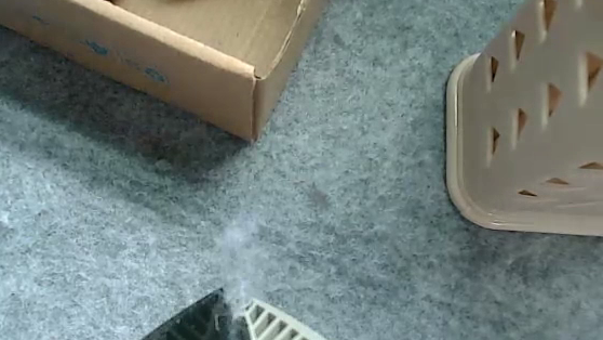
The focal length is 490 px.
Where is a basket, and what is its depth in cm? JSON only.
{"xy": [538, 133], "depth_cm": 13.9}
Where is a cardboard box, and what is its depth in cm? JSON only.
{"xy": [128, 46], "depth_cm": 16.0}
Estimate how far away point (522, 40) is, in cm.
15.2
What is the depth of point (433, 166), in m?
0.193
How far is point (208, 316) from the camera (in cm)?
13.0
